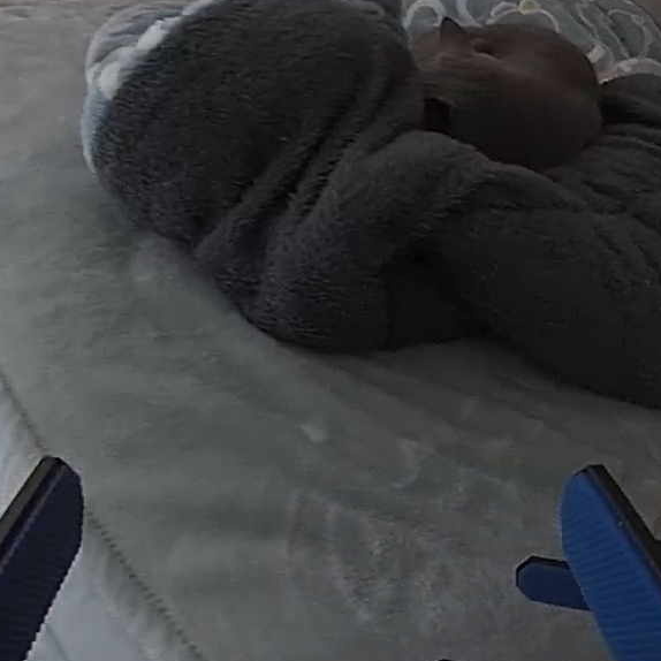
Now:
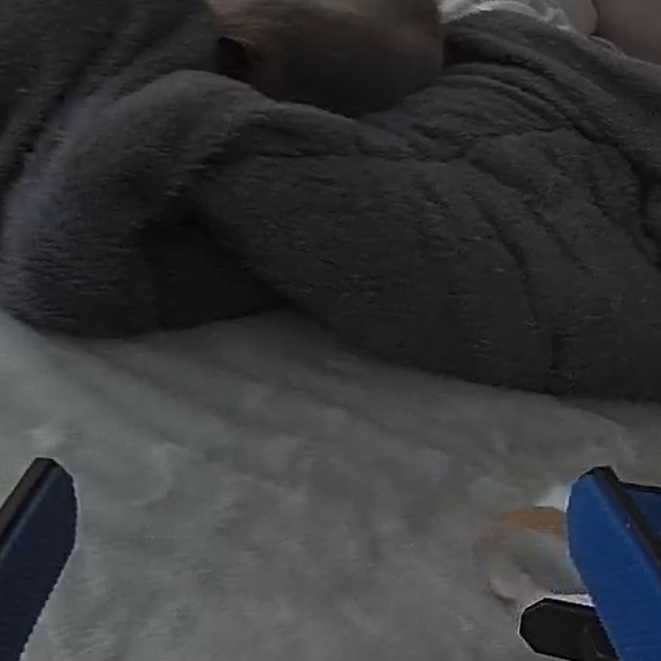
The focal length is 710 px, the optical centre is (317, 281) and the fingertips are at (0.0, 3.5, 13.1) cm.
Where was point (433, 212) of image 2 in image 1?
[612, 258]
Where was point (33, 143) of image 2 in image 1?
[295, 185]
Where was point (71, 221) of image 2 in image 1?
[338, 254]
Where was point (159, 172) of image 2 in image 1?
[413, 217]
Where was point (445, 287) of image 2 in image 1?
[620, 321]
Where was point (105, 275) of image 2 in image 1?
[357, 300]
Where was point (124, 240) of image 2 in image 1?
[376, 271]
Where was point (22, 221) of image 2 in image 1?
[289, 251]
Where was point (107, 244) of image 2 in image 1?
[364, 275]
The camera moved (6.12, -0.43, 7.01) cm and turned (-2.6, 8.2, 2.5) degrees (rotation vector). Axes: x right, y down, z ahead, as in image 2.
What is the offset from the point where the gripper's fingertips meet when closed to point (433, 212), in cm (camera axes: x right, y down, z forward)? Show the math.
Same point in image 1: (612, 258)
Lens distortion: too large to triangulate
Estimated depth ≈ 36.9 cm
Right of the camera = (x - centre x) × depth / focal length = (433 - 317) × 36.9 / 710 = 6.0 cm
Down from the camera = (y - centre y) × depth / focal length = (212 - 281) × 36.9 / 710 = -3.6 cm
Offset = (right, down, depth) - fingertips = (6.0, -3.6, 36.9) - (0.0, 3.5, 13.1) = (6.0, -7.1, 23.8) cm
If I closed now, would that point be between the fingertips? no
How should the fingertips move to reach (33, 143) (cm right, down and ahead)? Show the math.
Same point in image 1: (295, 185)
Lens distortion: too large to triangulate
Estimated depth ≈ 30.8 cm
Right of the camera ≈ -13.2 cm
Down from the camera ≈ -6.5 cm
Offset = (right, down, depth) - fingertips = (-13.2, -6.5, 30.8) - (0.0, 3.5, 13.1) = (-13.2, -10.0, 17.7) cm
If I closed now, would that point be between the fingertips? no
